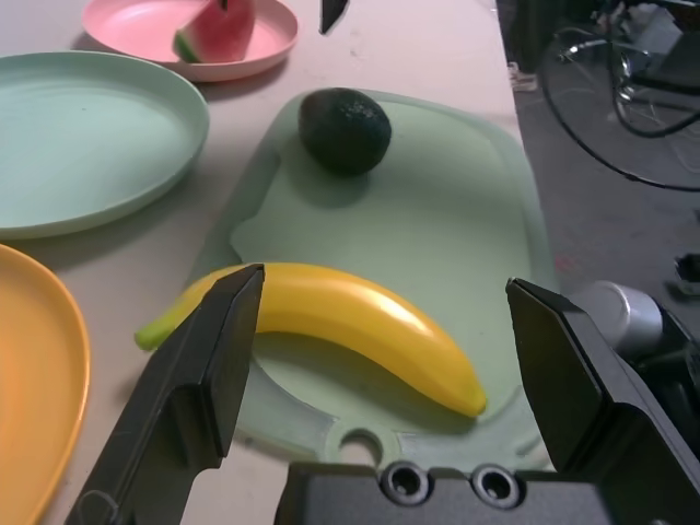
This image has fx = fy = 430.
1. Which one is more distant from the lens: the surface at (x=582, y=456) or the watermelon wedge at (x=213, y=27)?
It's the watermelon wedge at (x=213, y=27).
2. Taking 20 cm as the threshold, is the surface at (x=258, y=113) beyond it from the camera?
yep
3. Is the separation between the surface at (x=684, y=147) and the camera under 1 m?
nope
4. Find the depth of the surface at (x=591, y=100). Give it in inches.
The depth is 85.3 in.
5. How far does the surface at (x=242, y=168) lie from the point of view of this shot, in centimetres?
Roughly 29.8 cm.
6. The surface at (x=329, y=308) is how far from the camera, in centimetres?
Around 19.2 cm.
